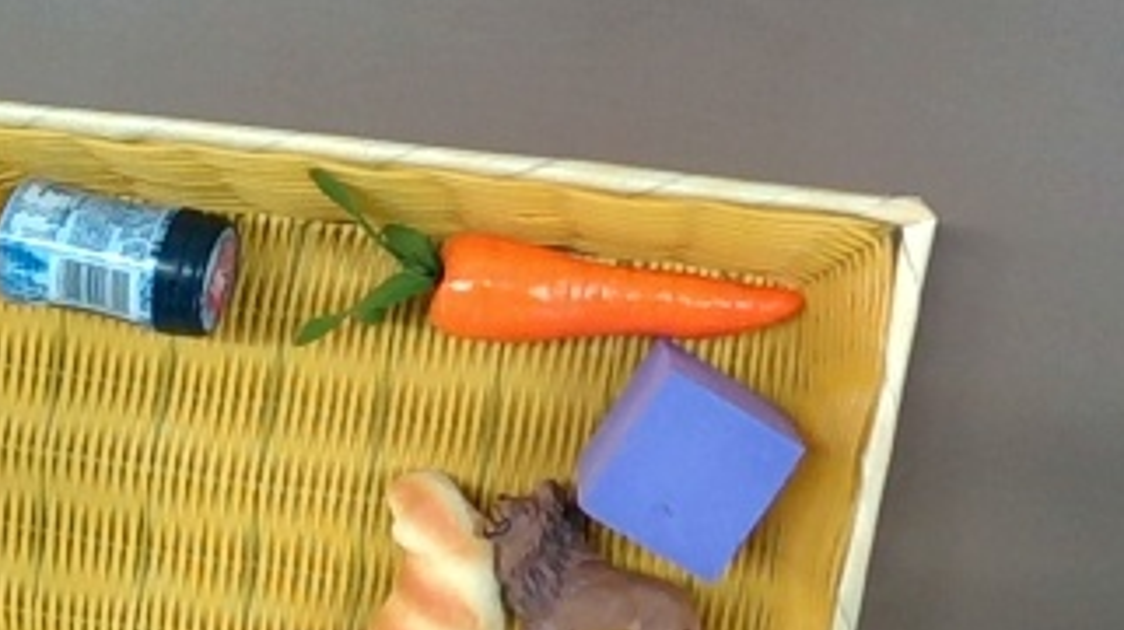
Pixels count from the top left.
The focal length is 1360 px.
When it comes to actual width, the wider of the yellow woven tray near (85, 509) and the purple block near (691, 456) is the yellow woven tray.
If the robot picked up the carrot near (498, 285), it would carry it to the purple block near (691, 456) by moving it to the right in the frame.
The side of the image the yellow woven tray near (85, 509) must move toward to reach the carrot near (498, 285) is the right.
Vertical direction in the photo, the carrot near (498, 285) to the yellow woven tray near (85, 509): down.
